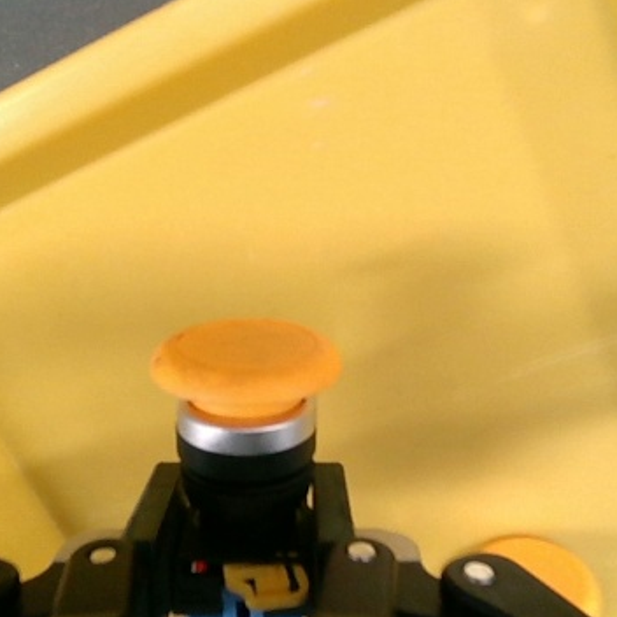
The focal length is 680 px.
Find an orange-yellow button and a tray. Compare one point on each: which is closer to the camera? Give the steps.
Orange-yellow button: pixel (241, 370), depth ~ 12.9 cm
Tray: pixel (481, 134), depth ~ 18.7 cm
Depths: 12.9 < 18.7
Answer: orange-yellow button
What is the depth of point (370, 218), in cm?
19.5
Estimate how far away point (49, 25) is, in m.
0.188
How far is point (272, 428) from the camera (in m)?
0.130
